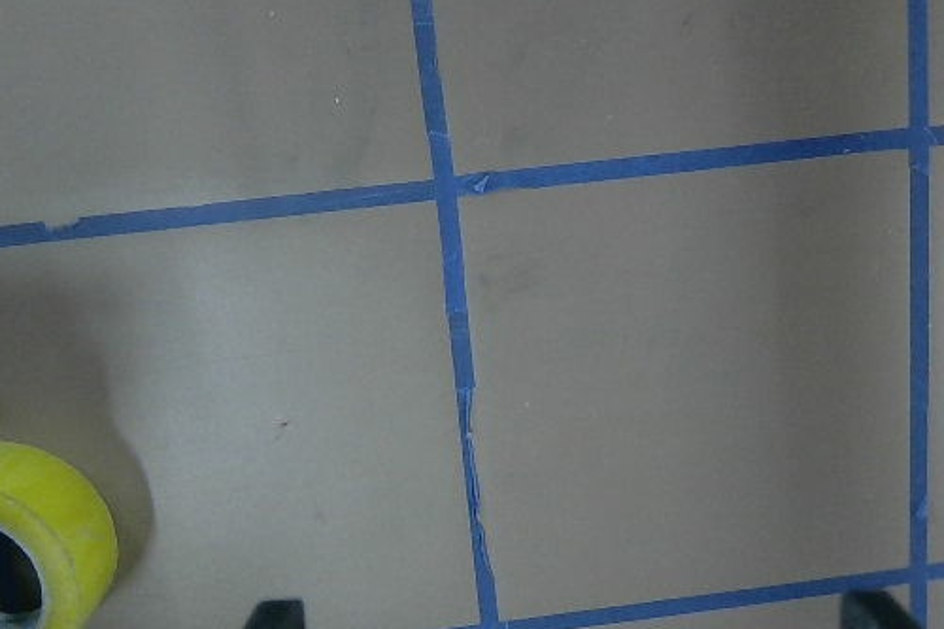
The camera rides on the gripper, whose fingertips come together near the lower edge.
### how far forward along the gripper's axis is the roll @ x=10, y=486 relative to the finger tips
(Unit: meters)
For the fingertips to be even with the roll @ x=10, y=486, the arm must advance 0.23 m.

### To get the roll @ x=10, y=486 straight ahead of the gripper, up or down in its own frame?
In the gripper's frame, pointing straight at the roll @ x=10, y=486 requires the gripper to move down.

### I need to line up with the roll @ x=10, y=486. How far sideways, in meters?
The horizontal offset in the image from the tool tip to the roll @ x=10, y=486 is 0.24 m to the left.

